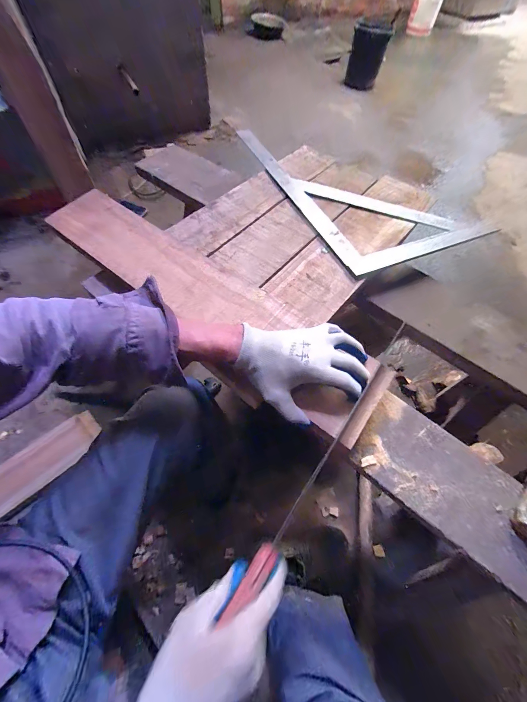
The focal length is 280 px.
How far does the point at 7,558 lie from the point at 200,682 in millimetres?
279

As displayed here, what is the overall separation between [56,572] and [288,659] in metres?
0.349

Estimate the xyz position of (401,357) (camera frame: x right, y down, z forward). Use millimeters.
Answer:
(522, 25, 1055)

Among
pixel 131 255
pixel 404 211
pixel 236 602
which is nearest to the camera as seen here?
pixel 236 602

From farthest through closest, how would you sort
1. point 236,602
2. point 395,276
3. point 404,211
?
point 404,211
point 395,276
point 236,602

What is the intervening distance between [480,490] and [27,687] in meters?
0.560

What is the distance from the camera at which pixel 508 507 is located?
37.7 cm

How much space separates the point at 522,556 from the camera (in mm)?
351

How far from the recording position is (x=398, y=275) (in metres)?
0.558

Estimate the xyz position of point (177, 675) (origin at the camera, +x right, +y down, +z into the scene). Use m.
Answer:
(-0.069, 0.261, 0.225)

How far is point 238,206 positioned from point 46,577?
2.255 feet

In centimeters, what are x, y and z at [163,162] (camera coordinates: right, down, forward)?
(-24.8, -46.8, 69.5)

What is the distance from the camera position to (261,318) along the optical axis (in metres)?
0.436

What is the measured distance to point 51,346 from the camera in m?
0.283

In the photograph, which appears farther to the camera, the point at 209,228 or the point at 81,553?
the point at 209,228

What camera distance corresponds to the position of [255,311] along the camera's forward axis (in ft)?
1.448

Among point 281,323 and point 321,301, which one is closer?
point 281,323

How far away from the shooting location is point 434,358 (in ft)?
3.430

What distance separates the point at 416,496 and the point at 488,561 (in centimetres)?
10.3

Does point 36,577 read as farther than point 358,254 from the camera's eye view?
No

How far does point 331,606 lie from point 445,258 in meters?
0.715

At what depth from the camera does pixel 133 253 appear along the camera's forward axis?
49.7 cm

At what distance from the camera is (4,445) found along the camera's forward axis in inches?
32.79
